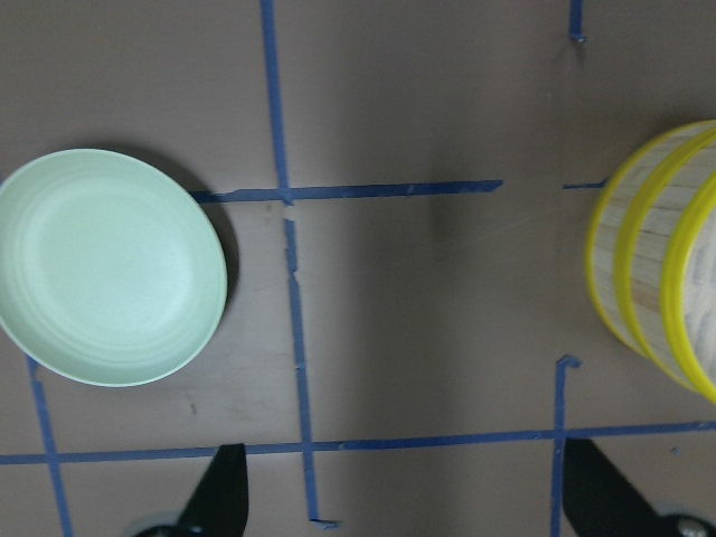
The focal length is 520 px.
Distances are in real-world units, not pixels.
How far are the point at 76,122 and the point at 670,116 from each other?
49.8 centimetres

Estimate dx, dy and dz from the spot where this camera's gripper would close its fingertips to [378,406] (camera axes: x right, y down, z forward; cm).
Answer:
(0.4, 7.1, 33.1)

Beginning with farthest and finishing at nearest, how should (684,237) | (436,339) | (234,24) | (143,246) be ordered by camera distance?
1. (436,339)
2. (143,246)
3. (234,24)
4. (684,237)

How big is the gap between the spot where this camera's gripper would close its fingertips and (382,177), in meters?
0.316

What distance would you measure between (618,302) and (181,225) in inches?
14.33

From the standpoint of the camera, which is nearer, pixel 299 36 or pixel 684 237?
pixel 684 237

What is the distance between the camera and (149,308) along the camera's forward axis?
1.512 ft

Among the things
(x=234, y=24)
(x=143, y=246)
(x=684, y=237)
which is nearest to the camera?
(x=684, y=237)

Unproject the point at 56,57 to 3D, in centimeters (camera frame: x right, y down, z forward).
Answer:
(-24.6, -17.2, 41.7)

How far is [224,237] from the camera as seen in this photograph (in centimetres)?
45.2

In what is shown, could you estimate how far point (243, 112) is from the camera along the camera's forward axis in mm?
430

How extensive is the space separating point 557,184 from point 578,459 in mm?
354

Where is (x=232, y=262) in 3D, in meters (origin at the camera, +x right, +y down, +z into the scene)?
(-0.114, -0.007, 0.457)

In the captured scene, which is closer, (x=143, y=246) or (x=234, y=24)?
(x=234, y=24)

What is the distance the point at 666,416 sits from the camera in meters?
0.500

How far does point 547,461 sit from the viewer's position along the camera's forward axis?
1.663 ft

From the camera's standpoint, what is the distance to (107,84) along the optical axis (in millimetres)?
423

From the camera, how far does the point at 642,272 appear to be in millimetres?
373

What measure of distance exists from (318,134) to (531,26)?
195mm

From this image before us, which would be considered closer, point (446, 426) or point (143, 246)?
point (143, 246)

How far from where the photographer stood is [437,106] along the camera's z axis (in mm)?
433

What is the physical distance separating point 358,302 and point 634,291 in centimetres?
22.2

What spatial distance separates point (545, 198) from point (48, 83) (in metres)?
0.426

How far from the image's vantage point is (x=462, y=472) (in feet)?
1.665

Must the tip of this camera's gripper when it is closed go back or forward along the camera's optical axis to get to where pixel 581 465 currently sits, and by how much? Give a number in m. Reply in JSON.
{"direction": "back", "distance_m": 0.025}

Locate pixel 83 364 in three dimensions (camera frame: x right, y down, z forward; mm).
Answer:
(-246, 83, 460)

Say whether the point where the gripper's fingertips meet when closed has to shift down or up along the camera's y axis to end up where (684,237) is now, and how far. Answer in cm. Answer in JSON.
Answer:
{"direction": "up", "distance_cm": 7.9}
